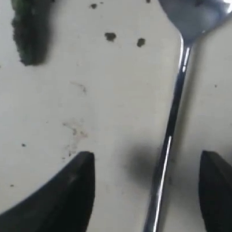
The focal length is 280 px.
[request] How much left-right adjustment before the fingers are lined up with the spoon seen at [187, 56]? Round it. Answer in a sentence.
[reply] For the fingers to line up with the spoon seen at [187, 56], the hand should shift 2 cm to the right.
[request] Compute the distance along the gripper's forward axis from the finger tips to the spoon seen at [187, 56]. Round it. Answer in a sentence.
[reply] The gripper's remaining advance to be level with the spoon seen at [187, 56] is 2 cm.
